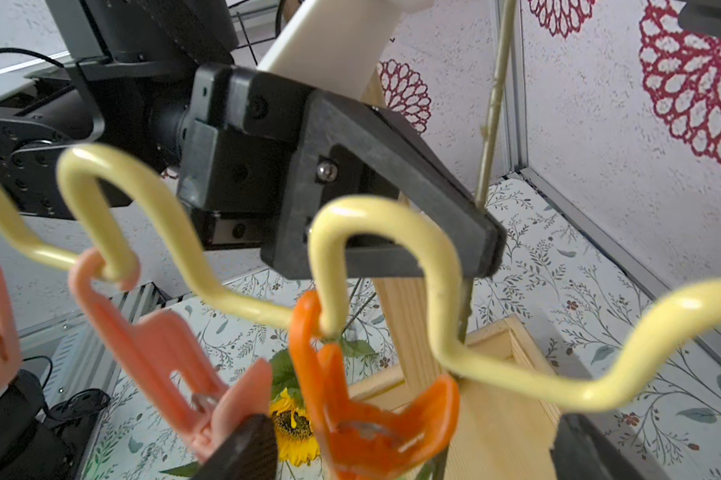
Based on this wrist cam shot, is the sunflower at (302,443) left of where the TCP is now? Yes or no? Yes.
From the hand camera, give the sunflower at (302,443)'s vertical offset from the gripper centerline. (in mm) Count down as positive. 329
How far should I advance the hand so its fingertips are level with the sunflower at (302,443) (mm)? 229
